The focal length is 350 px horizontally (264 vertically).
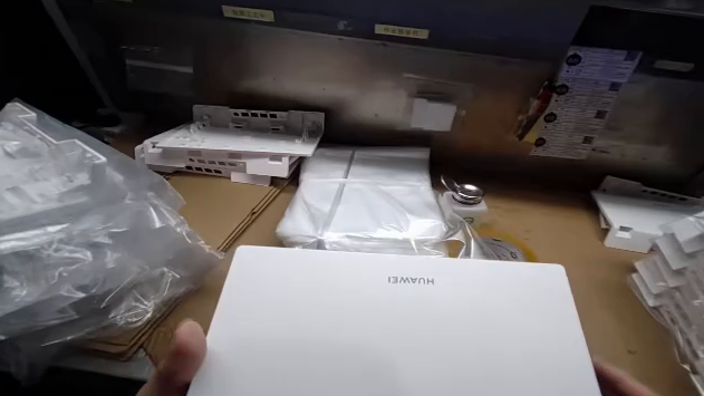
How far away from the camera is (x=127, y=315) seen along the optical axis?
14.11 inches

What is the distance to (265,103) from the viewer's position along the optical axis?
2.237 ft

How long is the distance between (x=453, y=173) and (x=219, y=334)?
547 mm

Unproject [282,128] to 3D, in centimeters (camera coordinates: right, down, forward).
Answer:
(-11.8, -16.1, 63.1)

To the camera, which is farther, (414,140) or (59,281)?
(414,140)

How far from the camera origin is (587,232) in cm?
52.1

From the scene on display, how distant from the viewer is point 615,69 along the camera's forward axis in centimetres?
44.5

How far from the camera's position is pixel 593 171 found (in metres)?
0.60

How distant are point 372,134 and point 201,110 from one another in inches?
11.89

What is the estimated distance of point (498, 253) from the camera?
435 mm

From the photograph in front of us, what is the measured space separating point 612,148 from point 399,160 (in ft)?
1.23

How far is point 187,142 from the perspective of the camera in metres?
0.57

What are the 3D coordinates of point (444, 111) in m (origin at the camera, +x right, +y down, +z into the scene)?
(0.152, -0.185, 0.554)

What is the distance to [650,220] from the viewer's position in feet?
1.62

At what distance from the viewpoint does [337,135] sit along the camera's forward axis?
0.64 metres

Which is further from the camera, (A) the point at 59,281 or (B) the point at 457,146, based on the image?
(B) the point at 457,146

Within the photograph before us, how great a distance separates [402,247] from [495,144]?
1.044 ft

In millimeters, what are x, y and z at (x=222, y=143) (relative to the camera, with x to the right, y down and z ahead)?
(-192, -109, 557)

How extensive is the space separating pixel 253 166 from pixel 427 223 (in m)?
0.29

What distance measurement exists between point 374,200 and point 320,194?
0.08 m
